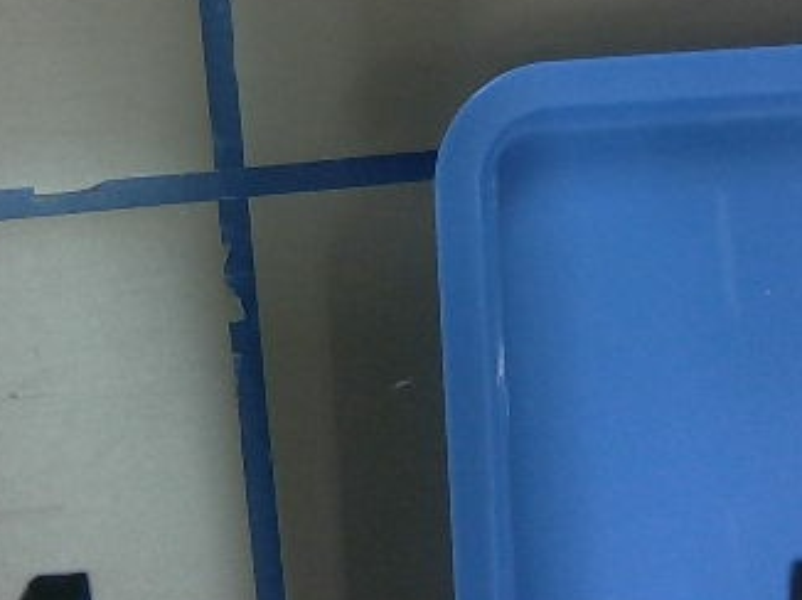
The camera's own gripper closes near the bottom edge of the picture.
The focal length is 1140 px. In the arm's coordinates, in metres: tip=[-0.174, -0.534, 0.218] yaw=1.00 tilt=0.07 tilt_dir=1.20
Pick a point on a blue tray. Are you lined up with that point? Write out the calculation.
Blue tray: pixel (694, 242)
Where the gripper would land: (341, 291)
Gap right in the image ≈ 0.120 m
Gap up in the image ≈ 0.013 m
Image right, in the arm's axes = (cos(yaw), sin(yaw)) = (cos(1.00), sin(1.00)) = (0.540, 0.841)
Image up, in the arm's axes = (-sin(yaw), cos(yaw)) = (-0.841, 0.540)
Move = gap right × image right + gap up × image up = 0.120 × (0.540, 0.841) + 0.013 × (-0.841, 0.540) = (0.054, 0.108) m
New position = tip + move = (-0.174, -0.534) + (0.054, 0.108) = (-0.120, -0.426) m
Distance to move = √(0.054² + 0.108²) = 0.121 m
Lined up (within 0.02 m)? 0.121 ≥ 0.02, so no
